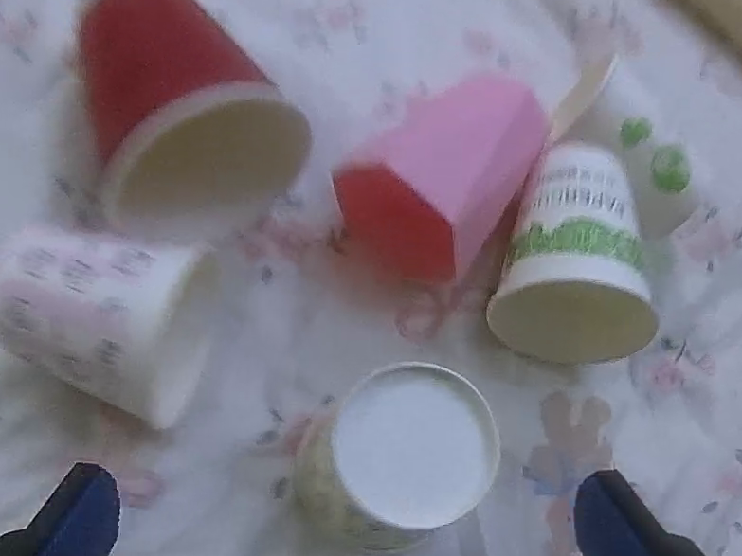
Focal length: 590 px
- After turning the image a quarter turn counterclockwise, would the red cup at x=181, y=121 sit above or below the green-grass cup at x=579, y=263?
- below
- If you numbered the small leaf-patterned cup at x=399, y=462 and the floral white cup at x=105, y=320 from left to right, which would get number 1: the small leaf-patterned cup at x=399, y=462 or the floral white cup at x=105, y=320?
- the floral white cup
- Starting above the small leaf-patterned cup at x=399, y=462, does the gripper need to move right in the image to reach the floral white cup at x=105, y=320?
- no
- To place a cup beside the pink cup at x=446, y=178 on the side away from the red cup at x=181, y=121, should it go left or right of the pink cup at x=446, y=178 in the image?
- right
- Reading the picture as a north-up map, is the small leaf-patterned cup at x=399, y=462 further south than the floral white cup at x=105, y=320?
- yes
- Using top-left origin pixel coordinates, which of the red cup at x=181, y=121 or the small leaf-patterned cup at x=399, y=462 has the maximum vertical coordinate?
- the small leaf-patterned cup
